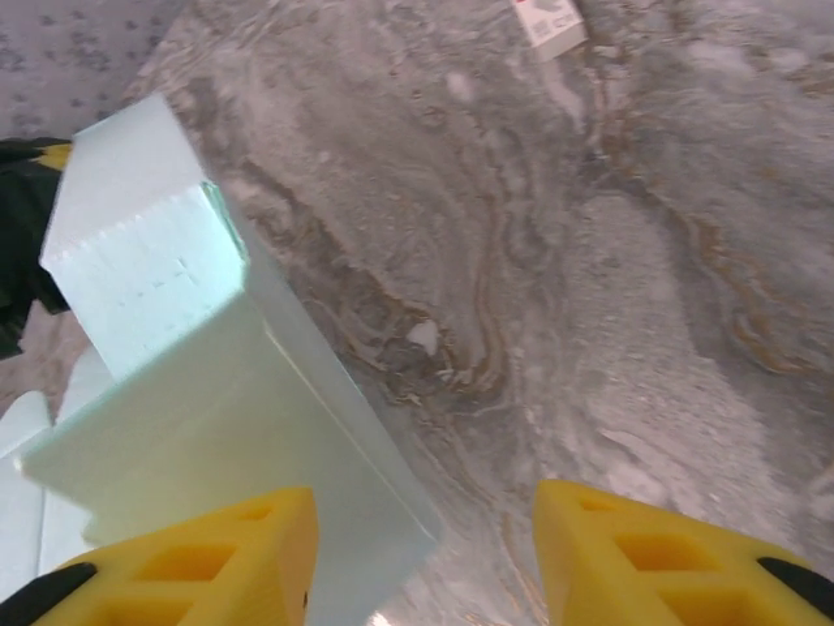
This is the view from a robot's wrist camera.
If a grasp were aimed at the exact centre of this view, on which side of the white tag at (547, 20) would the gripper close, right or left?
Left.
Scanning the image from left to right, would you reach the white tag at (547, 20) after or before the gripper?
After.
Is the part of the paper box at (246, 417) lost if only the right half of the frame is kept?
Yes.
